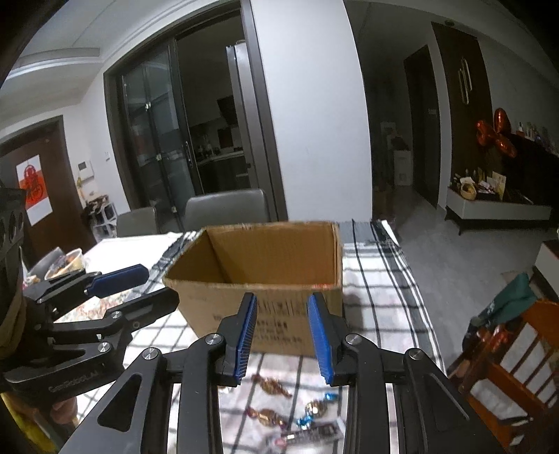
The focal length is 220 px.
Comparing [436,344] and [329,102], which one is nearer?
[436,344]

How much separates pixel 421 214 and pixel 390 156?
1.342m

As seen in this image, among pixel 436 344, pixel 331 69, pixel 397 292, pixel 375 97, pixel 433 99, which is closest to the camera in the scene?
pixel 436 344

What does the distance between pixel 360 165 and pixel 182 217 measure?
1.572 meters

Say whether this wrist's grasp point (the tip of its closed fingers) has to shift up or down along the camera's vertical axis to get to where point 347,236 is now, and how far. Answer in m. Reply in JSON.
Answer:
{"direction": "up", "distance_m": 0.047}

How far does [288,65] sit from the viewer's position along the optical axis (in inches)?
39.00

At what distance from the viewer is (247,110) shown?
135.4cm

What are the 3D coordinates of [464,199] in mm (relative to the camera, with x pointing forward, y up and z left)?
(1477, 393, -1726)

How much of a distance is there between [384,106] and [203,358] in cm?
383.9

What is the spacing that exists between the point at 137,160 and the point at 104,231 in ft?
2.738

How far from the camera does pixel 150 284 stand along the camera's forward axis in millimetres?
511

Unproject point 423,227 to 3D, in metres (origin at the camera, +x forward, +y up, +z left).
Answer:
(1.875, 0.131, -1.452)

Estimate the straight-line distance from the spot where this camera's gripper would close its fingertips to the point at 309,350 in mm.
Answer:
191

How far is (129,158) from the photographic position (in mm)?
1606

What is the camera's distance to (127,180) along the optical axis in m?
1.661

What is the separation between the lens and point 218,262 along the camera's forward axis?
1.348ft

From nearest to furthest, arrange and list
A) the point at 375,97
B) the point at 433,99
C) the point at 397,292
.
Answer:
1. the point at 397,292
2. the point at 433,99
3. the point at 375,97

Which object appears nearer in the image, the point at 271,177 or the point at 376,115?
the point at 271,177

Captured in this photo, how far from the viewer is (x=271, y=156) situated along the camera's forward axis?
133.2 cm

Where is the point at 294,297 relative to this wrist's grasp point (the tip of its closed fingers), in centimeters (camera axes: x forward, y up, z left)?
(8.7, -2.1, -1.1)

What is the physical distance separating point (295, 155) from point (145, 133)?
138.1 centimetres

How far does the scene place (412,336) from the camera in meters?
0.273

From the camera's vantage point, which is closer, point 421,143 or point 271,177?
point 271,177

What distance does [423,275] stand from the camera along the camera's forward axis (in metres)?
1.333

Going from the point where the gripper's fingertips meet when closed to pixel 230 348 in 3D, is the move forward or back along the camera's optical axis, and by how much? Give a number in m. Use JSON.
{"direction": "back", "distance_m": 0.054}

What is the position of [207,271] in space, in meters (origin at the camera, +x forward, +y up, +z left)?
(0.374, -0.056, 0.138)
